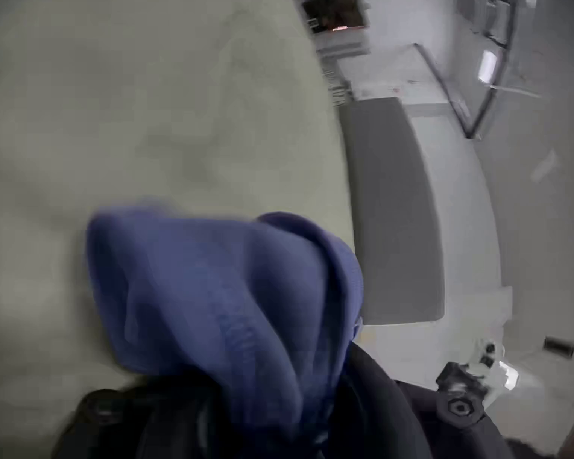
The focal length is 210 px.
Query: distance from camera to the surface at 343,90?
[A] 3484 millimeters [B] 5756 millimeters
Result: [B] 5756 millimeters
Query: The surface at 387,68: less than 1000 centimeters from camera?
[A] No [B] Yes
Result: [B] Yes
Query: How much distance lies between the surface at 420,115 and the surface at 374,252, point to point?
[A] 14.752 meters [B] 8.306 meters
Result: [B] 8.306 meters
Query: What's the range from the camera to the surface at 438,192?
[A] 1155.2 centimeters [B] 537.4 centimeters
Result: [B] 537.4 centimeters
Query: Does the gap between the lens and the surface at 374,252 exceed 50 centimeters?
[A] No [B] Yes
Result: [B] Yes
